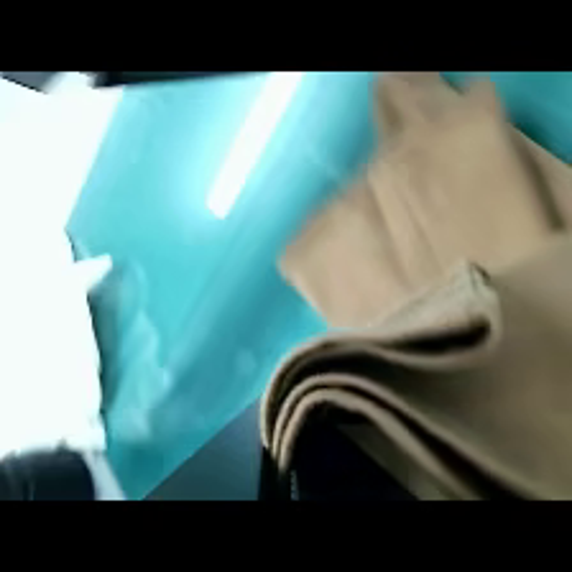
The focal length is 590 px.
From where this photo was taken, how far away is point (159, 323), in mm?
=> Roughly 630 millimeters
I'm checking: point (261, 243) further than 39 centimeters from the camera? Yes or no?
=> Yes
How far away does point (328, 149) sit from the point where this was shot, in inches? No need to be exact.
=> Roughly 19 inches
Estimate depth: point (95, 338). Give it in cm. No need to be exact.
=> Roughly 71 centimeters
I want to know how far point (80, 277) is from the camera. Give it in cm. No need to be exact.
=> Roughly 72 centimeters
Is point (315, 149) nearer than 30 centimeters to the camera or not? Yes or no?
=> No
